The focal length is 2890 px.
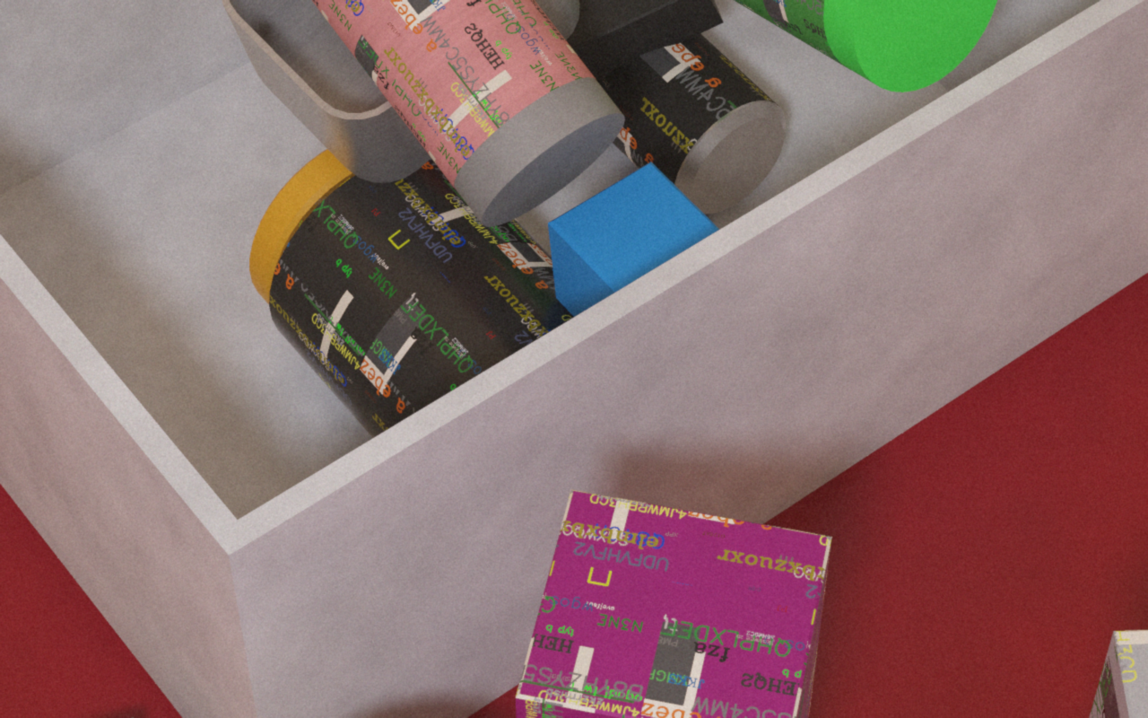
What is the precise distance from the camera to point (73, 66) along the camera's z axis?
42.66 inches

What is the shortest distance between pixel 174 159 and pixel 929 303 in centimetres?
31.0

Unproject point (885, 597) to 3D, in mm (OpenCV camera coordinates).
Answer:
(108, 82, 1000)

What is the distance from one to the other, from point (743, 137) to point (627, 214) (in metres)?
0.144

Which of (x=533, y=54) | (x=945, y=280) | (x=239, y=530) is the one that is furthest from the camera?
(x=945, y=280)

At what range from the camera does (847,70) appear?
3.754ft

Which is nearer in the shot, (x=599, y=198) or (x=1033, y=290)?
(x=599, y=198)

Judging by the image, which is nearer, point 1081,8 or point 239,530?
point 239,530

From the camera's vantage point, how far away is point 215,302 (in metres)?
1.074

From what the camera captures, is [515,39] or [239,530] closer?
[239,530]

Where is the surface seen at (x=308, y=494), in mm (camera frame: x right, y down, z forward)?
(-75, 38, 820)

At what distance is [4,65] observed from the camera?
3.477 feet

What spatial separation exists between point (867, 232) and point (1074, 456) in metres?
0.161

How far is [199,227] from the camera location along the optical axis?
109.6cm

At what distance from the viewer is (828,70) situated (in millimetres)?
1144

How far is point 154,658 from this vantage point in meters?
0.961

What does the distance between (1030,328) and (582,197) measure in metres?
0.178

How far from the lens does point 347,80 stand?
3.295 feet

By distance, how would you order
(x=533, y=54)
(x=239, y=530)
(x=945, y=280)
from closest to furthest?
(x=239, y=530)
(x=533, y=54)
(x=945, y=280)

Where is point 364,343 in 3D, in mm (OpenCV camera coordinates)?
(-71, -5, 975)

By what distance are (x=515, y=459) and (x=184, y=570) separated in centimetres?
10.4

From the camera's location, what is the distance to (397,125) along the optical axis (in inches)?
37.69

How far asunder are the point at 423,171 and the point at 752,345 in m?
0.146
